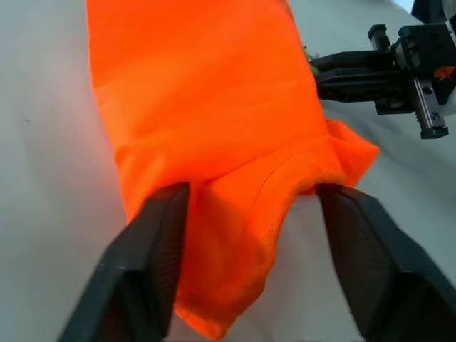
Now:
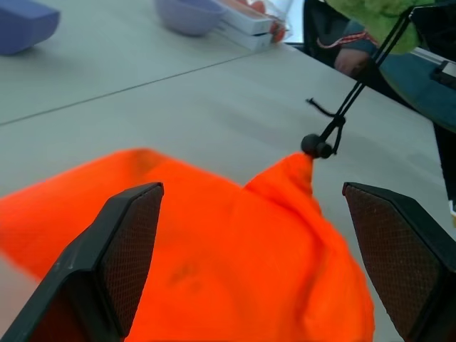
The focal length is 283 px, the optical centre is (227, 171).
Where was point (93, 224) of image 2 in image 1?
on the gripper
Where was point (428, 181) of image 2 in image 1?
out of view
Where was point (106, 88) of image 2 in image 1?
out of view
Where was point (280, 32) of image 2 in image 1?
out of view
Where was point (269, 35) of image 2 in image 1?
out of view
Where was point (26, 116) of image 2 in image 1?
out of view
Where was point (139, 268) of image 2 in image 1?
on the gripper
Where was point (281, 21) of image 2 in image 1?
out of view
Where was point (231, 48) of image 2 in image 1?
out of view
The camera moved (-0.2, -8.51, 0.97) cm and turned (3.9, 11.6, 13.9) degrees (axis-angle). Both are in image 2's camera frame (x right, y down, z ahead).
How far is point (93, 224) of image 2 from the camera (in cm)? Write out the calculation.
Same point in image 1: it moves with the camera, so can't triangulate
Estimated depth ≈ 6.9 cm
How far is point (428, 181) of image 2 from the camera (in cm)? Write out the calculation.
Same point in image 1: out of view, so can't triangulate
Estimated depth ≈ 39.8 cm
